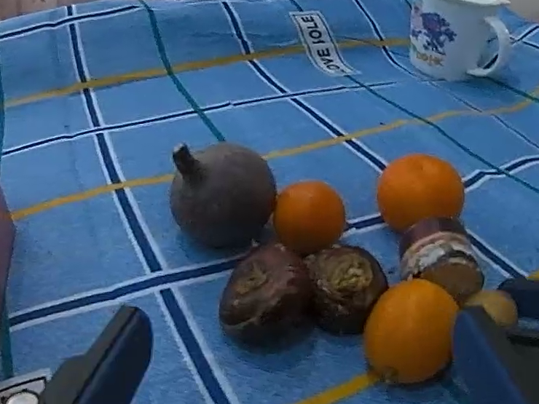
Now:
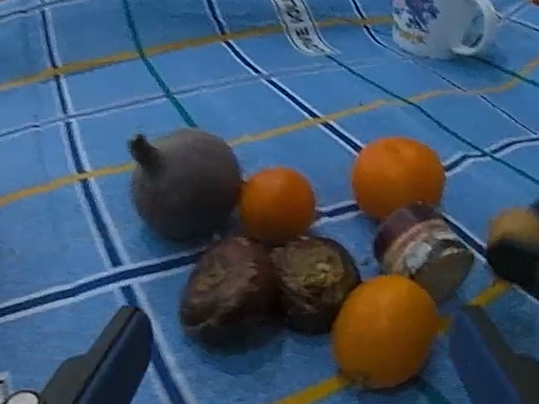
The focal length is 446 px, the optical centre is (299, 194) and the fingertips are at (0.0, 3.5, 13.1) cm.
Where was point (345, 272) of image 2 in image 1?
[374, 277]
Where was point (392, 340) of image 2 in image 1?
[417, 340]
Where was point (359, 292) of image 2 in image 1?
[387, 296]
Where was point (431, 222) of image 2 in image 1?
[451, 234]
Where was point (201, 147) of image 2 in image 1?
[239, 160]
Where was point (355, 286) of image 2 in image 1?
[383, 291]
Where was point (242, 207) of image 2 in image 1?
[276, 218]
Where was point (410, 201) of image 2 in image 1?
[431, 214]
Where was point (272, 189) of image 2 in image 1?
[304, 201]
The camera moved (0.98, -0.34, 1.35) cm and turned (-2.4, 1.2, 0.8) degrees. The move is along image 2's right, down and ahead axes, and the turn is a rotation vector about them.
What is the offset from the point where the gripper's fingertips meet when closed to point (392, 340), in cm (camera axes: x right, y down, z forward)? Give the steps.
Same point in image 1: (417, 340)
Lens distortion: significant, but it mostly cancels in the depth
Without the rotation = (417, 340) rotated by (2.4, -1.2, -0.8) degrees = (408, 317)
Shift in y = 317 - 340 = -23 px
Pixels from centre = 317 - 194 = 123 px
Depth = (focal length * move down - pixels from centre * move ahead) / shift = (446 * (-0.34) - 123 * 1.35) / (-23) = (-151.64 - 166.05) / (-23) = -317.69 / (-23) = 13.8 cm
Right of the camera: about 3.0 cm
Down from the camera: about 4.8 cm
Offset = (right, down, depth) - fingertips = (3.0, 4.8, 13.8) - (0.0, 3.5, 13.1) = (3.0, 1.3, 0.7) cm
If I closed now, would that point be between the fingertips? maybe
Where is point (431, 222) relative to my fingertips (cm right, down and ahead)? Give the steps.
Same point in image 1: (451, 234)
Lens distortion: too large to triangulate
Depth: about 17.4 cm
Right of the camera: about 5.3 cm
Down from the camera: about 1.1 cm
Offset = (right, down, depth) - fingertips = (5.3, 1.1, 17.4) - (0.0, 3.5, 13.1) = (5.3, -2.4, 4.3) cm
If I closed now, would that point be between the fingertips? no
